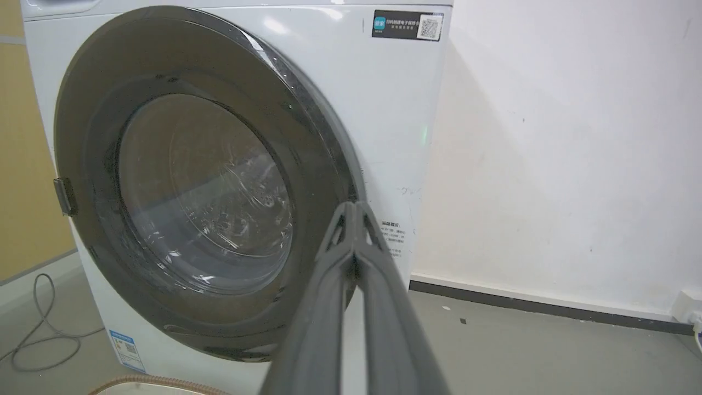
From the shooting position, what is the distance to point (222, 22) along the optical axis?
262mm

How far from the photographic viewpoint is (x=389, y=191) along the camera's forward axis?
31.1cm

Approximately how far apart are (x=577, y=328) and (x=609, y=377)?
175mm

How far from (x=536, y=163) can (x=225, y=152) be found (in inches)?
30.76

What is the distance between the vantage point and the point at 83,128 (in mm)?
363

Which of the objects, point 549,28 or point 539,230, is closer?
point 549,28

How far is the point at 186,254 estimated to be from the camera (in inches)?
18.35

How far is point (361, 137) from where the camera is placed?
299 mm

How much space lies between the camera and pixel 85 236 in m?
0.42

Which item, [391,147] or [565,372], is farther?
[565,372]

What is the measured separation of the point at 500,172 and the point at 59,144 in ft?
3.10

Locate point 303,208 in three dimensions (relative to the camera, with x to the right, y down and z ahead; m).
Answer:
(-0.053, 0.015, 0.310)

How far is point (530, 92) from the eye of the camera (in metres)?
0.69

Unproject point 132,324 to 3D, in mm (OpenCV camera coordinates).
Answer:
(-438, 262, 527)

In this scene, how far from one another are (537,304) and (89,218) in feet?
3.84

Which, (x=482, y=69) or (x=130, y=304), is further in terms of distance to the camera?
(x=482, y=69)

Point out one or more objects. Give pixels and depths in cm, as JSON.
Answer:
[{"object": "white wall", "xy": [548, 137], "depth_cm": 70.9}, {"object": "door", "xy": [198, 187], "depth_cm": 43.4}]

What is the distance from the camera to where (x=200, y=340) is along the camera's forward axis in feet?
1.39
